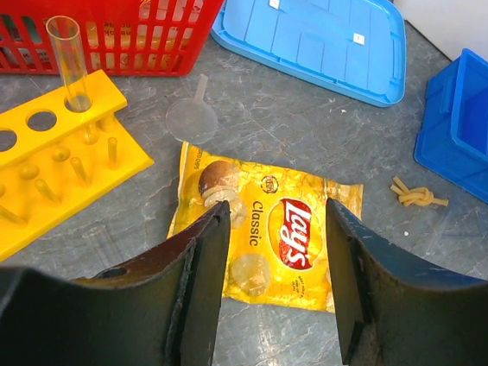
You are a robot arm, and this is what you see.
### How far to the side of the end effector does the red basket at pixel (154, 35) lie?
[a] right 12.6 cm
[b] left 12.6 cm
b

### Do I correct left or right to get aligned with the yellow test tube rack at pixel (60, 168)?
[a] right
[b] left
b

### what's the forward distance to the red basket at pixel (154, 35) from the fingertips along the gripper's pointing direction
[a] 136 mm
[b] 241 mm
b

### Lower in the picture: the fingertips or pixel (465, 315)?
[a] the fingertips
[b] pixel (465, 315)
b

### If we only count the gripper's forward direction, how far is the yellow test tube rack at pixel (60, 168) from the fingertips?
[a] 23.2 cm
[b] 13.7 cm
b

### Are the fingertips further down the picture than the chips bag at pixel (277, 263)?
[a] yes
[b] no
b

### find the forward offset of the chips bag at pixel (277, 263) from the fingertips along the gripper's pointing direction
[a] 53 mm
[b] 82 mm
b

